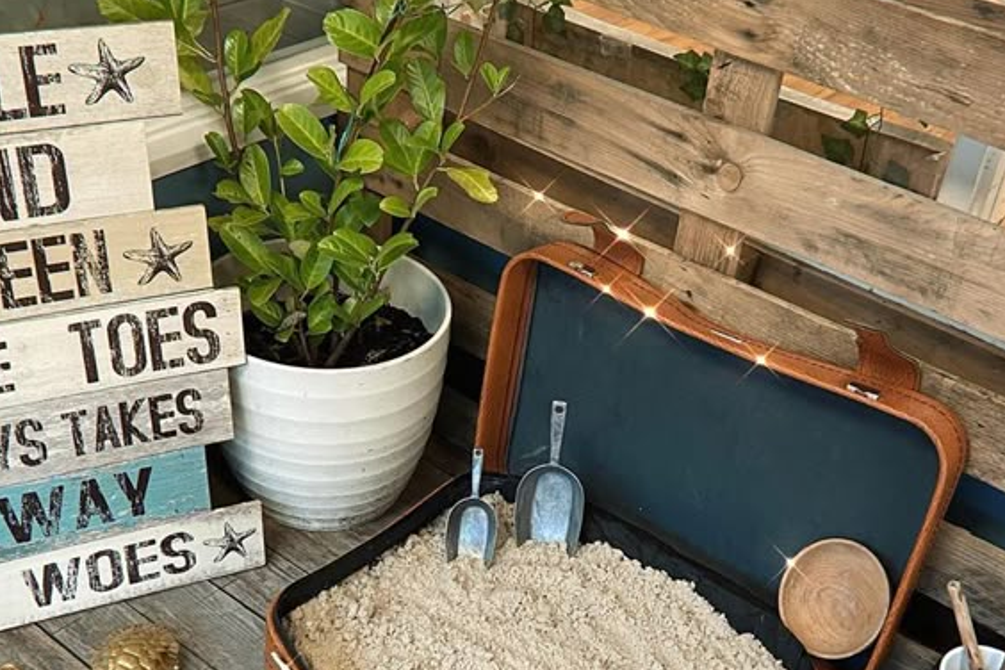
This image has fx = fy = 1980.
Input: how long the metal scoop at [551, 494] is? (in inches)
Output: Taking its longest dimension, the metal scoop at [551, 494] measures about 6 inches.
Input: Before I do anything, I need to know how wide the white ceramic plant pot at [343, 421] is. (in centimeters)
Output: Measured across, the white ceramic plant pot at [343, 421] comes to 30 centimeters.
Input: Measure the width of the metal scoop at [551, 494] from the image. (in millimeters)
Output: To fit around the metal scoop at [551, 494], the fingers should spread 77 millimeters.
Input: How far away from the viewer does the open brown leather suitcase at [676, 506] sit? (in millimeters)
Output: In camera coordinates, the open brown leather suitcase at [676, 506] has a depth of 2270 millimeters.
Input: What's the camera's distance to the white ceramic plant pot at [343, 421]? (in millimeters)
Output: Relative to the camera, the white ceramic plant pot at [343, 421] sits at a depth of 2206 millimeters.
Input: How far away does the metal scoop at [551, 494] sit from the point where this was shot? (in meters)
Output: The distance from the camera to the metal scoop at [551, 494] is 2.30 meters.
